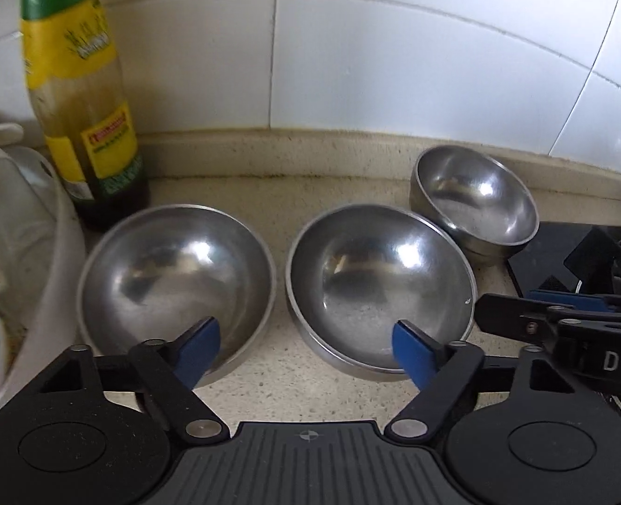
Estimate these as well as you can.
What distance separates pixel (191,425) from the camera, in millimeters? 61 mm
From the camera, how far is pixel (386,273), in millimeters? 222 mm
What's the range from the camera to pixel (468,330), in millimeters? 176 mm
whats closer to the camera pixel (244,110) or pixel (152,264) Pixel (152,264)
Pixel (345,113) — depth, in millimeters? 285 mm
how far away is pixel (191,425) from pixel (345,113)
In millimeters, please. 278 mm
